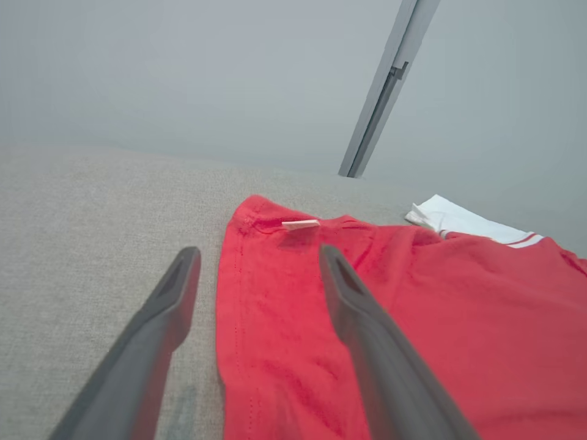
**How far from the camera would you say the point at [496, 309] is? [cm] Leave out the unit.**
24.4

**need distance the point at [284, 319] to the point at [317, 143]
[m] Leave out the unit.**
0.525

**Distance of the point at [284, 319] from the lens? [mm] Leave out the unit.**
193

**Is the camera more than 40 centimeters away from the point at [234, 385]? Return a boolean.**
False

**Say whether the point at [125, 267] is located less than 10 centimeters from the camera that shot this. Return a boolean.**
False

